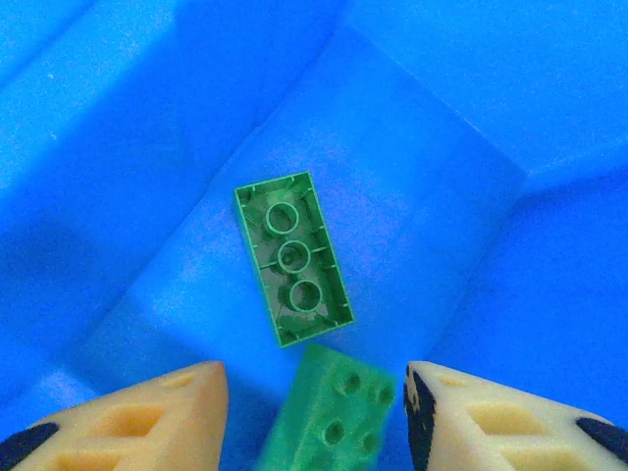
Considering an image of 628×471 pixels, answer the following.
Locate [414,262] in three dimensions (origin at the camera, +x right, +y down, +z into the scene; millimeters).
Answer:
(51, 12, 186)

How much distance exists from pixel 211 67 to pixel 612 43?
0.135 meters

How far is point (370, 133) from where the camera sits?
0.188 meters

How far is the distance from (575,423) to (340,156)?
14.2 cm

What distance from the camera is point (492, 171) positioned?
0.201m

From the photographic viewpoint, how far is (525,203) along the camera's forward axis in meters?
0.193

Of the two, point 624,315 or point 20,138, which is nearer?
point 20,138

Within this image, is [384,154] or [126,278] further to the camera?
[384,154]

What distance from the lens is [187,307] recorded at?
0.159m

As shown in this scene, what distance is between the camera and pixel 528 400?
0.070m

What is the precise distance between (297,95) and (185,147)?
0.288 feet

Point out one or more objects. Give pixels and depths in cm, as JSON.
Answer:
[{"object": "blue tray", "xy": [442, 98], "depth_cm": 19.5}]

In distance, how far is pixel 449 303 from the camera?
0.187 meters

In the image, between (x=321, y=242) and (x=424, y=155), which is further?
(x=424, y=155)

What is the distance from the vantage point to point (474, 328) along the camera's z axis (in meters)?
0.166

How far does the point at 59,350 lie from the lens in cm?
12.7

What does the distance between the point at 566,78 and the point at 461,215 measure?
0.072m

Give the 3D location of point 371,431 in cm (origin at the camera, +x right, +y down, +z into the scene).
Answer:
(2.2, 6.8, 13.4)
